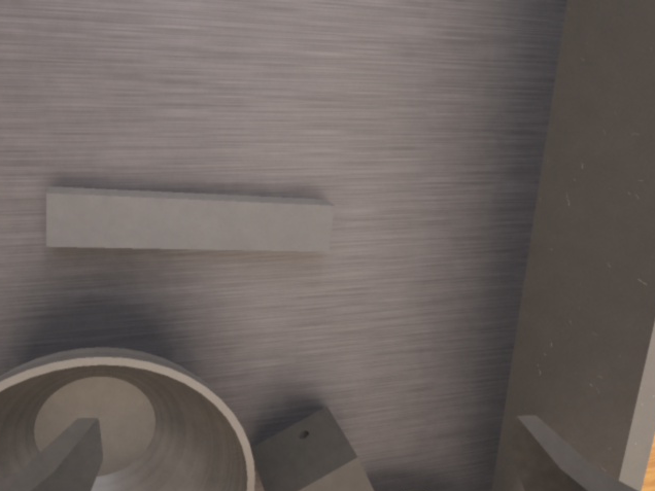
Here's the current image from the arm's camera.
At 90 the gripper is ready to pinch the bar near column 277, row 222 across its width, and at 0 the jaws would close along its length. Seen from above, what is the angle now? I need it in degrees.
7
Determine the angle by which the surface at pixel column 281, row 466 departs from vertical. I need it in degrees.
0
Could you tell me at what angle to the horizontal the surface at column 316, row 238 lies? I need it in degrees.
0
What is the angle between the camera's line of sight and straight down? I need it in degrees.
26
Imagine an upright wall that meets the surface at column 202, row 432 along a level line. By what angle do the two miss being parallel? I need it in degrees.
38
